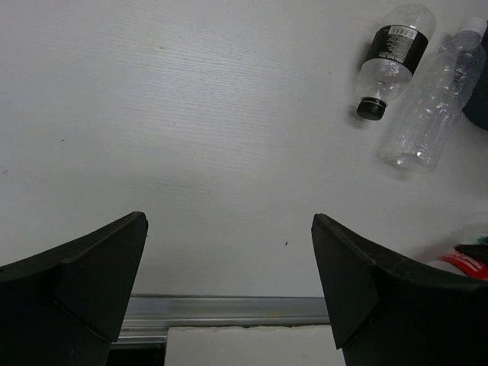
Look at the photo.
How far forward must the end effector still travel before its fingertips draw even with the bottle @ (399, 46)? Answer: 26 centimetres
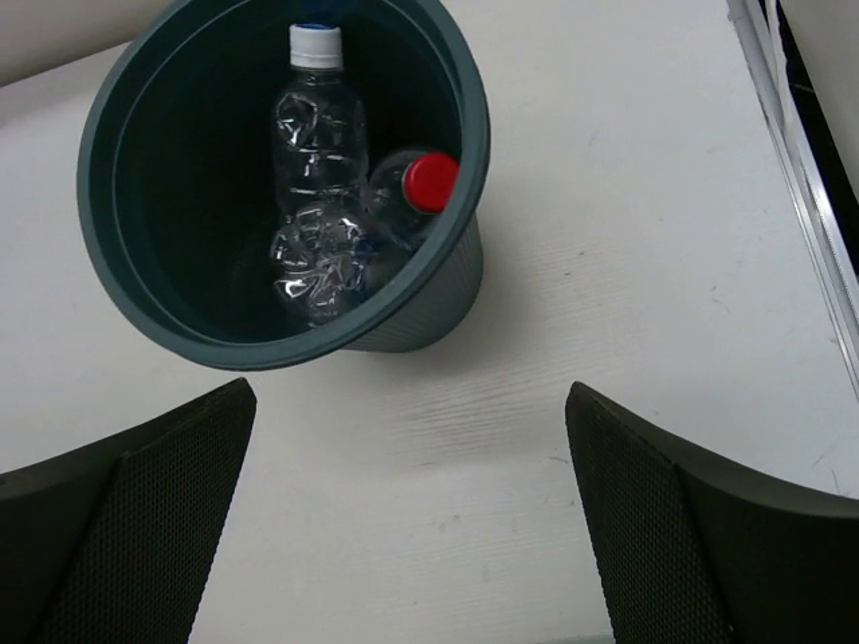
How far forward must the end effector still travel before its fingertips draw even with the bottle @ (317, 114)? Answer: 23 centimetres
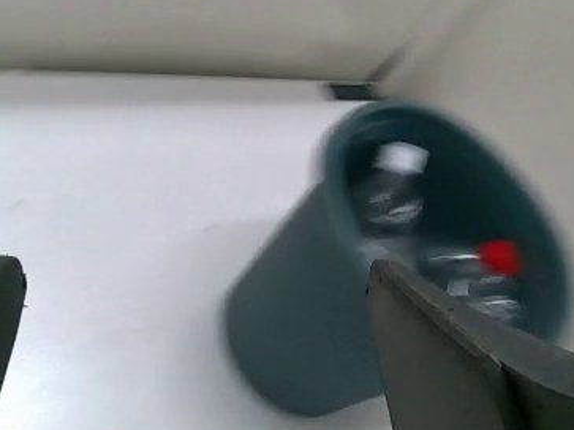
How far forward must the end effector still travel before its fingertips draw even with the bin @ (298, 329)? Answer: 15 centimetres
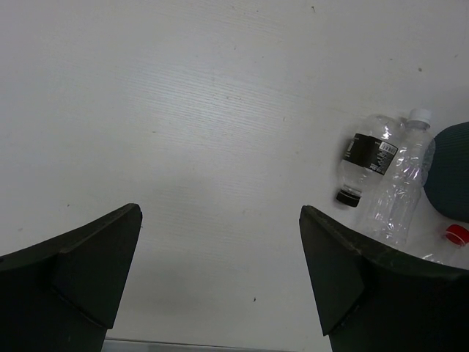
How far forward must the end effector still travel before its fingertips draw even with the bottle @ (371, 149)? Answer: 20 centimetres
